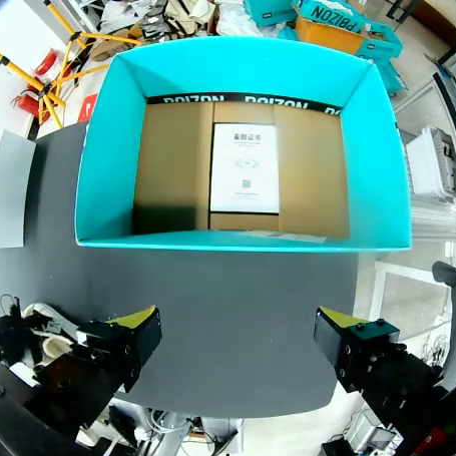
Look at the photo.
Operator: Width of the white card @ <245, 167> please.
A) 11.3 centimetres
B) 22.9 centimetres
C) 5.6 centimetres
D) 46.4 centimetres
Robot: A) 11.3 centimetres
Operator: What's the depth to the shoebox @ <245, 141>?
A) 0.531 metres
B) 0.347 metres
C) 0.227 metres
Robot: B) 0.347 metres
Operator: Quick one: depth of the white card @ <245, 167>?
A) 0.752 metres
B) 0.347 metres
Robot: B) 0.347 metres
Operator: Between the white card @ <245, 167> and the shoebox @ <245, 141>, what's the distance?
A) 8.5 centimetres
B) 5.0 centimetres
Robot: B) 5.0 centimetres
